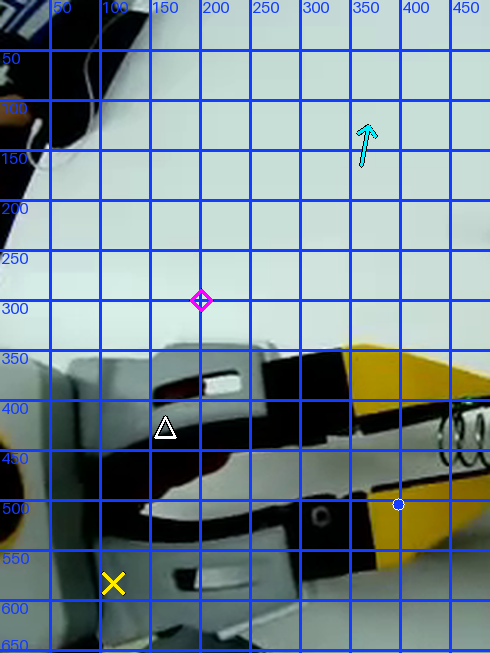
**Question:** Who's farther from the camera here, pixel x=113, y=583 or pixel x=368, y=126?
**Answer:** Of pixel x=113, y=583 and pixel x=368, y=126, the one farther from the camera is pixel x=368, y=126.

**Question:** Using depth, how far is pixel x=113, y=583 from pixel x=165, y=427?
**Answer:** The distance from pixel x=113, y=583 to pixel x=165, y=427 is 1.9in.

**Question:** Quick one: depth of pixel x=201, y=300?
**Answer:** The distance from the camera to pixel x=201, y=300 is 11.1in.

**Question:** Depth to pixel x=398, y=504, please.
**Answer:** The estimated depth of pixel x=398, y=504 from the camera is 4.3in.

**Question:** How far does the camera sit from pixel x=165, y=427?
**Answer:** In camera coordinates, pixel x=165, y=427 has a depth of 4.8in.

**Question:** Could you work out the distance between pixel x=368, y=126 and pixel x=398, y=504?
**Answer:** The 3D distance between pixel x=368, y=126 and pixel x=398, y=504 comes to 8.4in.

